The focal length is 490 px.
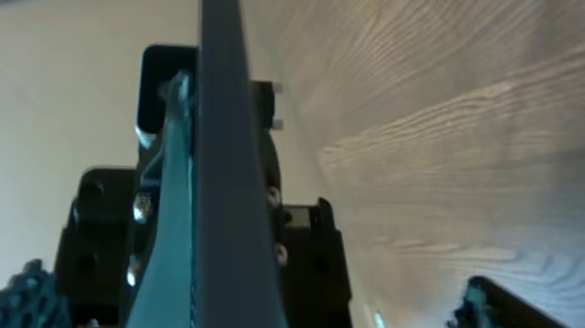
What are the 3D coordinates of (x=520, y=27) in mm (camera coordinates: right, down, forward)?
(181, -109, 387)

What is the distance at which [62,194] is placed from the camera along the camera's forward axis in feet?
2.794

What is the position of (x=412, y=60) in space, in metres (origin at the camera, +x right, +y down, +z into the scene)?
(0.131, -0.114, 0.536)

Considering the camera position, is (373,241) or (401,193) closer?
(401,193)

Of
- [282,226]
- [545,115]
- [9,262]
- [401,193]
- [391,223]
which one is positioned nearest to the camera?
[282,226]

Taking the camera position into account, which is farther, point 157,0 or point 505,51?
point 157,0

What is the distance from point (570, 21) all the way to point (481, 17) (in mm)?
85

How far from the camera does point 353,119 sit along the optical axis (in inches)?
28.70

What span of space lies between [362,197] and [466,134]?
32.5 cm

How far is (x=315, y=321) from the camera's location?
0.538 feet

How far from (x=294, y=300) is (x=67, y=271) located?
0.259ft

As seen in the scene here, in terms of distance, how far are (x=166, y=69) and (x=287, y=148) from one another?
75.4cm

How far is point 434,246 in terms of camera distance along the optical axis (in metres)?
0.646

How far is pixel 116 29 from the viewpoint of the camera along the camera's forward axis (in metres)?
0.886

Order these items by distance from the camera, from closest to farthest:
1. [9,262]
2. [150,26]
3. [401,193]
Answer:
[401,193] < [9,262] < [150,26]

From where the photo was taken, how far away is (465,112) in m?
0.489

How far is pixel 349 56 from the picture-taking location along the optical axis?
0.666 m

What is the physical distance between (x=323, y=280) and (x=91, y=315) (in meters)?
0.080

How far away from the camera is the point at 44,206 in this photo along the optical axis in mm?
839

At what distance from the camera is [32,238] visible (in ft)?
2.723

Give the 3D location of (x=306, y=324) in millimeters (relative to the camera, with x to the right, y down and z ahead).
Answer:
(4, 51, 163)

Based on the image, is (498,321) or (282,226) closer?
(498,321)
